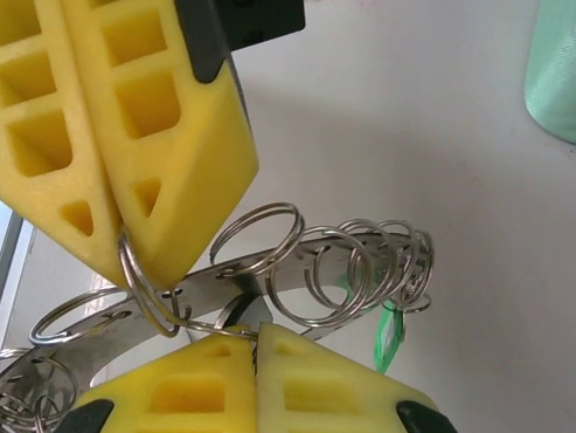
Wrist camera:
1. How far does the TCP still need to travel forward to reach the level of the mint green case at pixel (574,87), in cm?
22.5 centimeters
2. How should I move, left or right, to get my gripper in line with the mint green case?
Right
